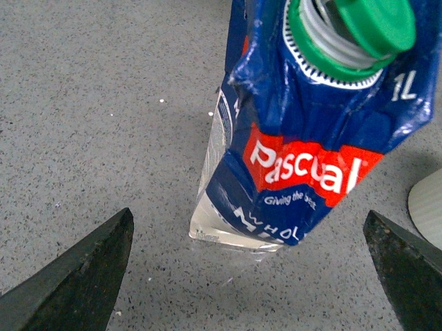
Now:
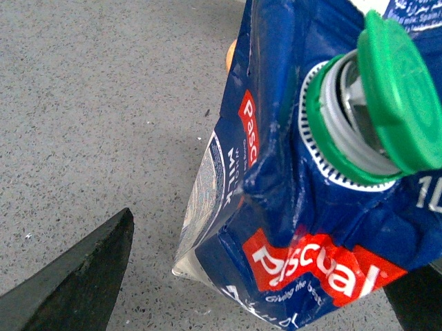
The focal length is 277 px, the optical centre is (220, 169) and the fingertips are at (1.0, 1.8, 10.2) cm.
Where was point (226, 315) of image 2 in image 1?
[241, 273]
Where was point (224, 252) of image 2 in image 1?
[229, 173]
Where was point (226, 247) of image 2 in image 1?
[230, 167]
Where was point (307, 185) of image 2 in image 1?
[293, 85]
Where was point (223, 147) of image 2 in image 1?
[229, 101]
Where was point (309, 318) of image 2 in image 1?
[307, 227]
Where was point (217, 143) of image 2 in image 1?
[224, 99]
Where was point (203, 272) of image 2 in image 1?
[214, 210]
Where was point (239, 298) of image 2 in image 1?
[245, 218]
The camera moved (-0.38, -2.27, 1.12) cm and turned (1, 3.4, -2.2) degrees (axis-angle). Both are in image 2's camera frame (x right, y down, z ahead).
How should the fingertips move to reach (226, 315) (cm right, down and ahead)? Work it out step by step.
Match in image 1: (241, 273)
Lens distortion: small
With the camera's turn undone = (241, 273) rotated by (-1, -3.4, 2.2) degrees = (220, 279)
Disparity in y = 279 - 315 = -36 px
Pixels from centre = 279 - 169 = 110 px
Depth = (focal length · move down - pixels from centre · move ahead) / disparity = (277 · (-2.27) - 110 · 1.12) / (-36) = (-628.79 - 123.2) / (-36) = -751.99 / (-36) = 20.9 cm
Right of the camera = (x - centre x) · depth / focal length = (226 - 220) · 20.9 / 277 = 0.5 cm
Down from the camera = (y - centre y) · depth / focal length = (315 - 169) · 20.9 / 277 = 11.0 cm
From the fingertips = (right, down, depth) - fingertips = (0.5, 11.0, 20.9) - (1.0, 1.8, 10.2) = (-0.5, 9.2, 10.7) cm
Between the fingers? no
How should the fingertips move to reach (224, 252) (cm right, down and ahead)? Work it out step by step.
Match in image 1: (229, 173)
Lens distortion: small
With the camera's turn undone = (229, 173) rotated by (-1, -3.4, 2.2) degrees = (212, 178)
Disparity in y = 178 - 252 = -74 px
Pixels from centre = 178 - 169 = 9 px
Depth = (focal length · move down - pixels from centre · move ahead) / disparity = (277 · (-2.27) - 9 · 1.12) / (-74) = (-628.79 - 10.08) / (-74) = -638.87 / (-74) = 8.6 cm
Right of the camera = (x - centre x) · depth / focal length = (224 - 220) · 8.6 / 277 = 0.1 cm
Down from the camera = (y - centre y) · depth / focal length = (252 - 169) · 8.6 / 277 = 2.6 cm
From the fingertips = (right, down, depth) - fingertips = (0.1, 2.6, 8.6) - (1.0, 1.8, 10.2) = (-0.9, 0.8, -1.6) cm
Between the fingers? yes
